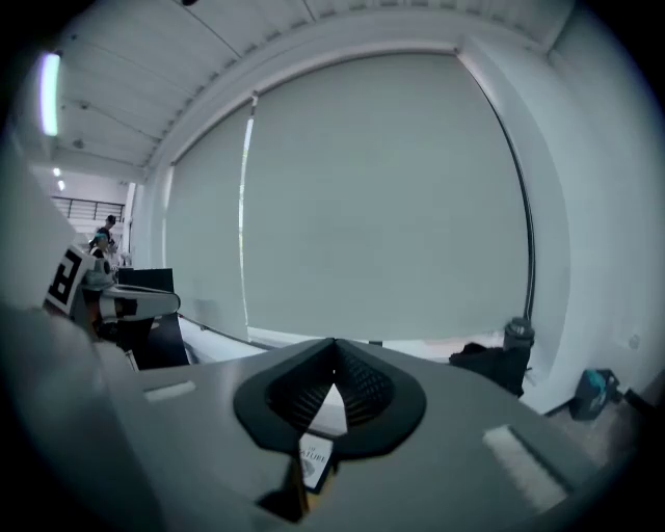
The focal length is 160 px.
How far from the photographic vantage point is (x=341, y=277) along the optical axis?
0.89 m

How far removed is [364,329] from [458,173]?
1.06 metres

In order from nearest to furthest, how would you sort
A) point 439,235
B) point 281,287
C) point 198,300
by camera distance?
point 439,235 < point 281,287 < point 198,300

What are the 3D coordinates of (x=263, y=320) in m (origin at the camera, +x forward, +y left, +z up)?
(1.068, 0.517, -0.430)

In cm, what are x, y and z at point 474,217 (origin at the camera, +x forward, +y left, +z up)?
(67.0, -77.0, 24.5)

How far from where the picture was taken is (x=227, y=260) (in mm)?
1157

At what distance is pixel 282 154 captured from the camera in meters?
0.97

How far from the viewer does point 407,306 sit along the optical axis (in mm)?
788

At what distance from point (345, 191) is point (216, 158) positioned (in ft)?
4.76

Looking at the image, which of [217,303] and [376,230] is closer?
[376,230]

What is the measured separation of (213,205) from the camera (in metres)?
1.20

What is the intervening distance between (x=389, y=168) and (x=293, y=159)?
0.63 m

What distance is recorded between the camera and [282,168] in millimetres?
975

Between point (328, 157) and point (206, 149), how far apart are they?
63.85 inches

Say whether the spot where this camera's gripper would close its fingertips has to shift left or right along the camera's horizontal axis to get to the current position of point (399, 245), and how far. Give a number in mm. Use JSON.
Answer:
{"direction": "right", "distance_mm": 359}

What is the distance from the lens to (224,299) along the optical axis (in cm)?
118.4

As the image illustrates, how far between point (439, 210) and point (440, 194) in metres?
0.09

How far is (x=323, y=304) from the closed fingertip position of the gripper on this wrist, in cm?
84.5

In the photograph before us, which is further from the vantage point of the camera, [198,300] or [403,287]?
[198,300]

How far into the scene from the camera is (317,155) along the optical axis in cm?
89.6

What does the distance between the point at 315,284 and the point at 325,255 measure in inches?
7.38

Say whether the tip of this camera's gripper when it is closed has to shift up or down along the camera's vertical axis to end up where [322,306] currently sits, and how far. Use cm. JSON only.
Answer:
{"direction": "down", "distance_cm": 21.0}

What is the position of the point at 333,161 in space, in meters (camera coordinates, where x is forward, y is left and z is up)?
(0.870, 0.002, 0.622)

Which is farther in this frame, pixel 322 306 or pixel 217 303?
pixel 217 303

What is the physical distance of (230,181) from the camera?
113.2 cm

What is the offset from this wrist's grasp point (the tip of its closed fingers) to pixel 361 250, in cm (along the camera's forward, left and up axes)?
(74.5, -16.0, 11.7)

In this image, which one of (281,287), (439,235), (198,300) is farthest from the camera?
(198,300)
